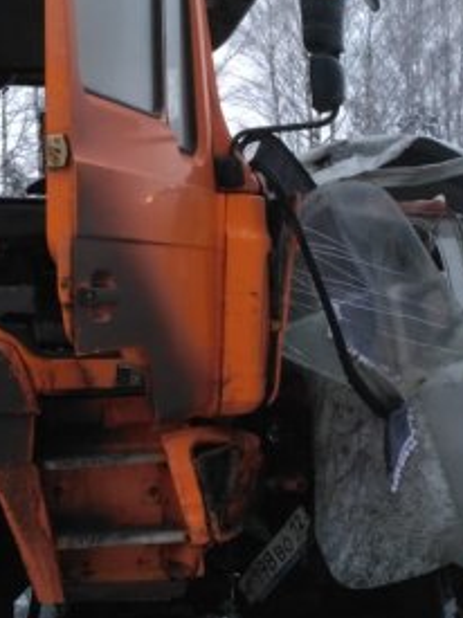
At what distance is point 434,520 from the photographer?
398 centimetres

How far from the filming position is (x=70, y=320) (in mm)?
3209

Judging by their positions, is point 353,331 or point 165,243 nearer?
point 165,243

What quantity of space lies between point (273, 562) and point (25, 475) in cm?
117

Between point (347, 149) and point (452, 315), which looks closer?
point (452, 315)

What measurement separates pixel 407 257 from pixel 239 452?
108 cm

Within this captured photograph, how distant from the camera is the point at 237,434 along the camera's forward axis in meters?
3.85

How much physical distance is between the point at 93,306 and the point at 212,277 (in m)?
0.50

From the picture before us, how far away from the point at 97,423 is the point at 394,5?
30.1 meters

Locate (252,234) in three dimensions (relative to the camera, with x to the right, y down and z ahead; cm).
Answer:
(7, -25, 363)

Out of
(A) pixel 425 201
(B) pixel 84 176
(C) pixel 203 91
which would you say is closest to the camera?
(B) pixel 84 176

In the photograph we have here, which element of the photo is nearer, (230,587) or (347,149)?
(230,587)

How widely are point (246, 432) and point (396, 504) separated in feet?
1.97

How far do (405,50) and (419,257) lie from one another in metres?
28.8

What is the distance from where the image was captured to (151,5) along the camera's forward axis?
11.6 ft

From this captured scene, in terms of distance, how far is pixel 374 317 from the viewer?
4133 millimetres

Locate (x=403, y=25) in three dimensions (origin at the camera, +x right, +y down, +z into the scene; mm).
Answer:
(4968, -8237, 31919)

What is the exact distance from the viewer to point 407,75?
104 feet

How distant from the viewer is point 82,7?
3.19m

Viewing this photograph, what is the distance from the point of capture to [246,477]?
12.9 feet

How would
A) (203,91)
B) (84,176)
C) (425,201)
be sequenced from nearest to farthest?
(84,176) → (203,91) → (425,201)

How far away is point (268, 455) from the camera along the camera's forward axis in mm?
4232

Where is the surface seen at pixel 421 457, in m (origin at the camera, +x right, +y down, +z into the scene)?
(0.68, 0.54, 4.00)
